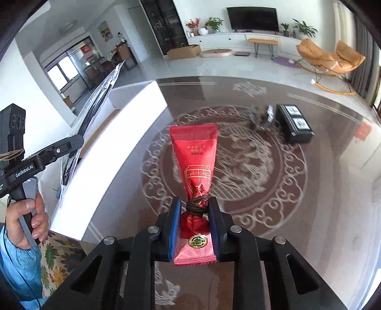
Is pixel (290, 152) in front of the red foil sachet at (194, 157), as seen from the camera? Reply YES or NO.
NO.
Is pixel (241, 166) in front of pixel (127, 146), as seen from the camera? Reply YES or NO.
YES.
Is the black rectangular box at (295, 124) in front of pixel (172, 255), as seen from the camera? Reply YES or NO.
NO.
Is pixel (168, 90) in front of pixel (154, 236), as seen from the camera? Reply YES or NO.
NO.
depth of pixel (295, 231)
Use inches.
7.2 inches.
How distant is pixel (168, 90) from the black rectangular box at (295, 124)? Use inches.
19.6 inches.
